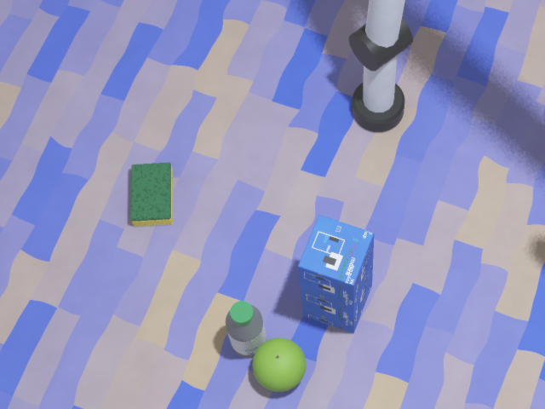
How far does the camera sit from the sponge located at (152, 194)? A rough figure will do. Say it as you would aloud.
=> One hundred seventy-five centimetres.
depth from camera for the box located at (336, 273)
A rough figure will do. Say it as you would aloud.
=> One hundred fifty-one centimetres.
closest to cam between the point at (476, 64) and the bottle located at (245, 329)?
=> The bottle located at (245, 329).
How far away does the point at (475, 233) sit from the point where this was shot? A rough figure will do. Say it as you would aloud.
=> One hundred seventy-two centimetres.
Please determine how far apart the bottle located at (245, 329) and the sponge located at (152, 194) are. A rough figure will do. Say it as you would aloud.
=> Twenty-nine centimetres.
